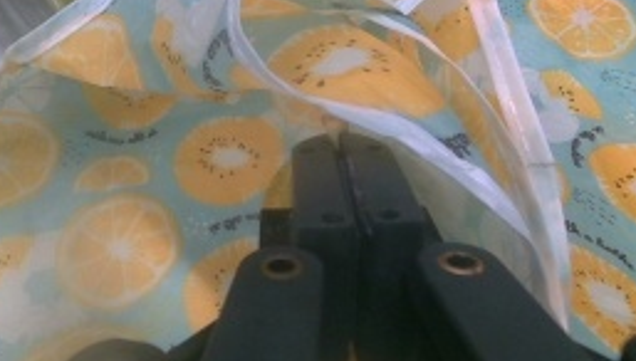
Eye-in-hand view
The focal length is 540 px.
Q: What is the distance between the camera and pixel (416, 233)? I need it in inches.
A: about 3.2 inches
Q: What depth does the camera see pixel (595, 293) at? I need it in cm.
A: about 19.2 centimetres
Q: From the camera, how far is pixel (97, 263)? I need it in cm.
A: about 20.4 centimetres
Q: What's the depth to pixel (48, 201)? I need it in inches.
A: about 8.5 inches
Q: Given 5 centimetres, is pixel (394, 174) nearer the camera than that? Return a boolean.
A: false
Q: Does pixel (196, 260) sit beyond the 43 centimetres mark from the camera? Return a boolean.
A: false
